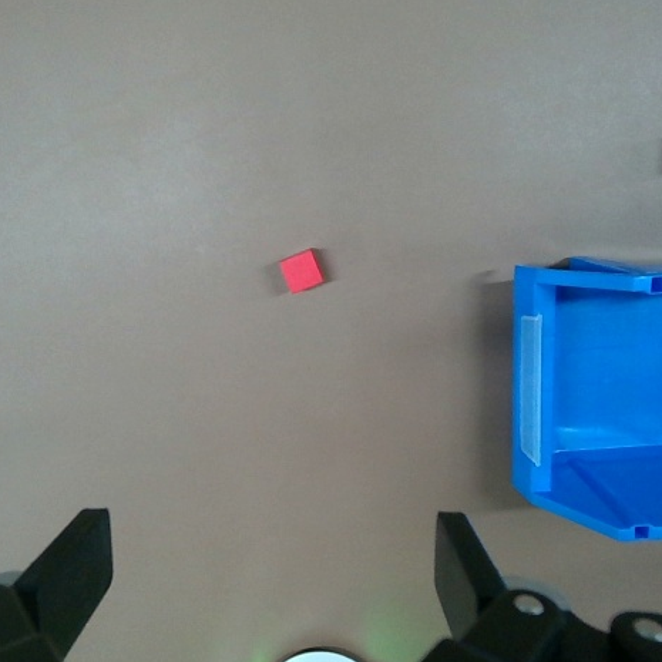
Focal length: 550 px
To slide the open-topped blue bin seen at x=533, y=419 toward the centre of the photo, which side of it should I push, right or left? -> right
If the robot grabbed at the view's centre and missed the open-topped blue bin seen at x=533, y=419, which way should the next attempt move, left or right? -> right
